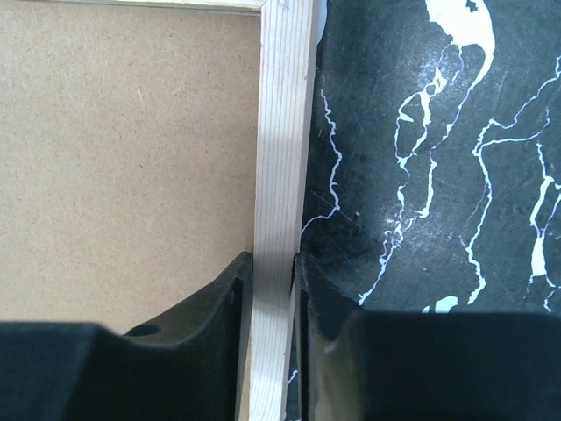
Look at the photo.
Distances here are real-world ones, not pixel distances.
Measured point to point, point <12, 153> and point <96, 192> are 4 centimetres apart.
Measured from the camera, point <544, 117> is 12 centimetres away.
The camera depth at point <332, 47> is 13 centimetres.
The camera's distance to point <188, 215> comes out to 15 centimetres.
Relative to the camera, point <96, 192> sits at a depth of 15 centimetres.
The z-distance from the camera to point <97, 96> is 14 centimetres.
